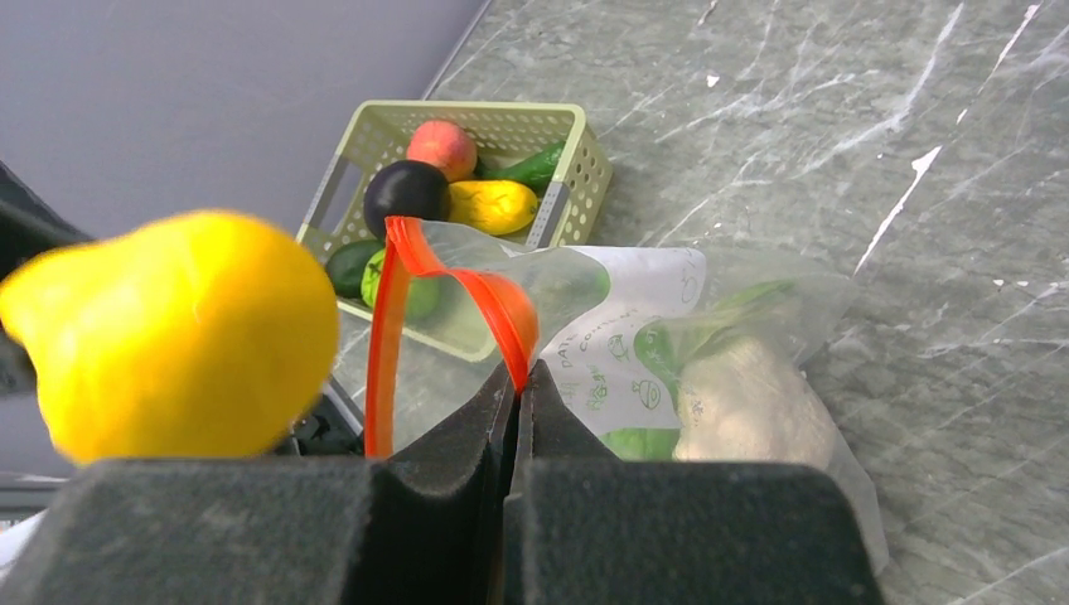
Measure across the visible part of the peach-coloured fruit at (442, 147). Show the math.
Real size ~ 6.6 cm
Edges: (414, 131), (475, 166)
Apparent size = sqrt((475 - 414)**2 + (166 - 131)**2) = 70 px
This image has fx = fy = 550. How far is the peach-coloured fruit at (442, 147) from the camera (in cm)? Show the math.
Distance from the camera = focal length * real size / apparent size = 550 * 6.6 / 70 = 51.9 cm
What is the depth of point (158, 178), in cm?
56.6
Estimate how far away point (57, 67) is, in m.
0.477
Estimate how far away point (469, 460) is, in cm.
7.9
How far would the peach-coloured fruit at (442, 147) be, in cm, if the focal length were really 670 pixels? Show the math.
Distance from the camera = focal length * real size / apparent size = 670 * 6.6 / 70 = 63.2 cm
